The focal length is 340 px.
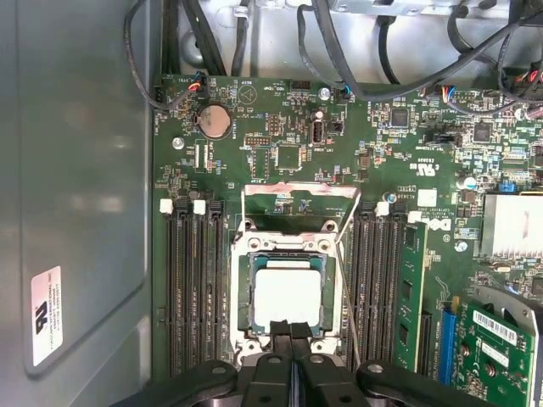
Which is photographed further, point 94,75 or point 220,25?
point 220,25

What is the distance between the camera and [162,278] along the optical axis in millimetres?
229

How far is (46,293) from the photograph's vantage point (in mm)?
116

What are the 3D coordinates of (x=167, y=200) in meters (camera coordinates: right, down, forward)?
(-0.064, -0.004, 0.208)

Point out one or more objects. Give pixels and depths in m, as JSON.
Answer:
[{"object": "socket", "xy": [240, 253], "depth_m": 0.228}, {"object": "cpu", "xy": [286, 296], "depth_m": 0.225}, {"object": "hinged load plate", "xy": [297, 193], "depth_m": 0.229}]

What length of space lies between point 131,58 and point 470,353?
26.8 cm

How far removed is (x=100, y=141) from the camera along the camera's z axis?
0.505 feet

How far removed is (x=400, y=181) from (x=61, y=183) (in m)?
0.200

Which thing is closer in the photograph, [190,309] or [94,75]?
[94,75]

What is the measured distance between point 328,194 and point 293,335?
0.372ft

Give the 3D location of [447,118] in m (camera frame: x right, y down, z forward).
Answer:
(0.122, -0.062, 0.230)

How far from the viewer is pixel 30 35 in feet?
0.338

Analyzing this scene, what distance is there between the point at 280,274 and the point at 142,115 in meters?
0.135

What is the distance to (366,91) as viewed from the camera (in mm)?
209

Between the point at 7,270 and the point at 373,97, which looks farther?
the point at 373,97

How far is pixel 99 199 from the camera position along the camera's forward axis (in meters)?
0.155

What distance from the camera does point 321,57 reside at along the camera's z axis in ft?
0.776

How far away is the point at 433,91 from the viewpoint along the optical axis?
22.8 centimetres
